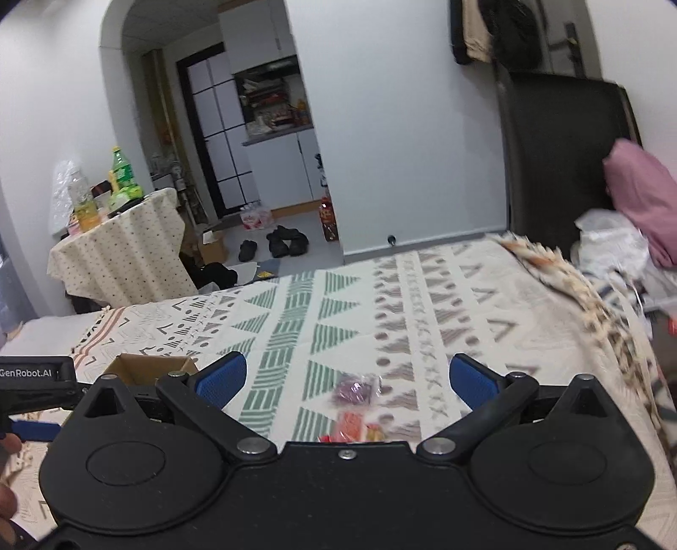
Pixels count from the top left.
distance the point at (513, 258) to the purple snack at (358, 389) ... 36.2 centimeters
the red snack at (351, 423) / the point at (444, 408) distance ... 10.2 centimeters
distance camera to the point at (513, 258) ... 50.6 centimeters
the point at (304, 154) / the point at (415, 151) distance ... 140.6 centimeters
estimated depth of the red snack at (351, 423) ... 31.5 centimeters
